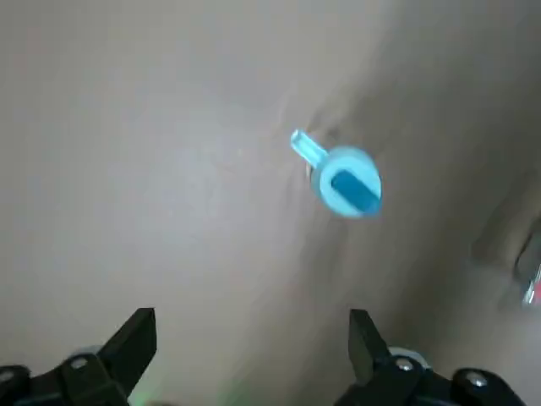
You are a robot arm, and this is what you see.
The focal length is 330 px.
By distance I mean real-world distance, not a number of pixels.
straight-line distance point x=442, y=123 to point x=8, y=173	67.4 centimetres
point x=94, y=179 → point x=204, y=88 length	23.0 centimetres
camera depth of point x=14, y=77	48.8 centimetres
point x=94, y=179 observed depth	51.8 centimetres
point x=8, y=173 z distance from camera	52.6 centimetres
